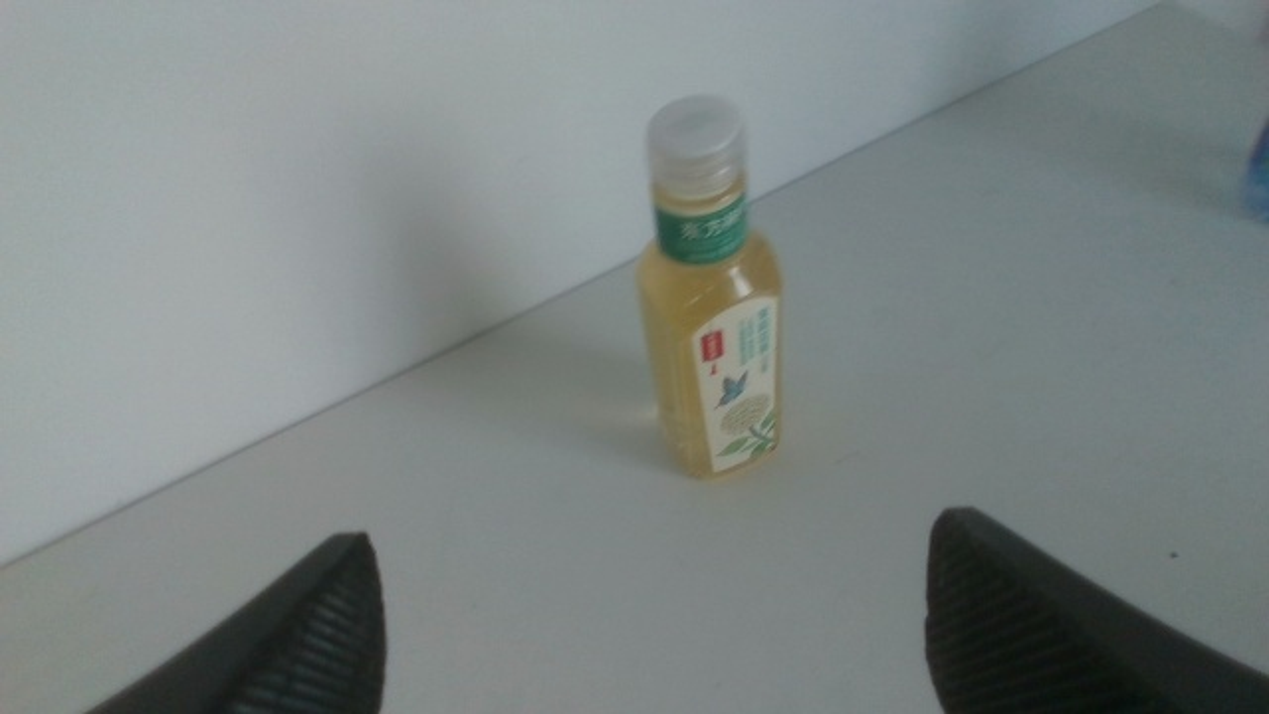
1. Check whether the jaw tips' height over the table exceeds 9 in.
Yes
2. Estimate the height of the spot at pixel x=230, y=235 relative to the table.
5.7 in
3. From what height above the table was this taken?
16.3 in
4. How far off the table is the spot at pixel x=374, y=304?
2.3 in
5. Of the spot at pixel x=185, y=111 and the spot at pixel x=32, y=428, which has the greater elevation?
The spot at pixel x=185, y=111
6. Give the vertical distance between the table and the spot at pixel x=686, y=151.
8.3 in
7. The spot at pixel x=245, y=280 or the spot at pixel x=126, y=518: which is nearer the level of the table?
The spot at pixel x=126, y=518
